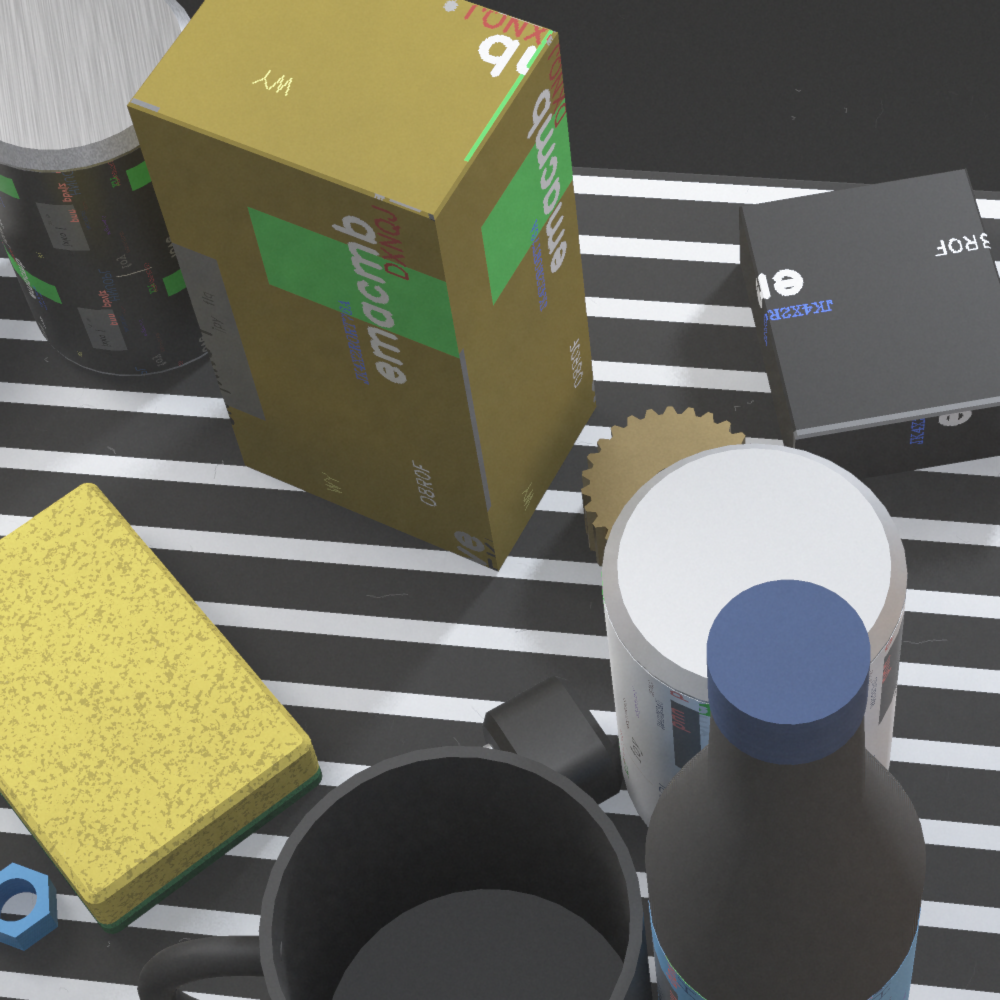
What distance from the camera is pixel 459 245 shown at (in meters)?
0.621

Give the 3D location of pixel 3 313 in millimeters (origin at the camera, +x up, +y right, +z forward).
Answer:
(60, -159, 811)

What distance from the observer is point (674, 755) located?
2.084ft

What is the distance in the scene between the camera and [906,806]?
1.759 ft

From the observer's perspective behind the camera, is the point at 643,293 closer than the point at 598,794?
No

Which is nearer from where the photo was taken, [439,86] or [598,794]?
[439,86]

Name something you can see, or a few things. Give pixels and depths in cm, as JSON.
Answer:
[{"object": "can", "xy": [89, 184], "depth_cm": 70.9}, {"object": "bottle", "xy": [785, 820], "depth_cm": 49.2}]

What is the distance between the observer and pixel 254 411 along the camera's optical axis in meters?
0.737

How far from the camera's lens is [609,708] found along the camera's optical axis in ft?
2.359

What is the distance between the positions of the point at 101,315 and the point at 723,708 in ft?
1.147

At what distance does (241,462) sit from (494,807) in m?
0.177

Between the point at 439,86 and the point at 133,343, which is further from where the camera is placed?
the point at 133,343

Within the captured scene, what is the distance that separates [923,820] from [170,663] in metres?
0.213

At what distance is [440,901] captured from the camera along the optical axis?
27.12 inches

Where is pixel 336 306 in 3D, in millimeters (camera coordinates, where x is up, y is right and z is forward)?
(50, -43, 660)

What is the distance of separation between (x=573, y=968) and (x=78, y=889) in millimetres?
134

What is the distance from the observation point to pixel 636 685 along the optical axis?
62.0cm

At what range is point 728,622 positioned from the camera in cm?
46.9
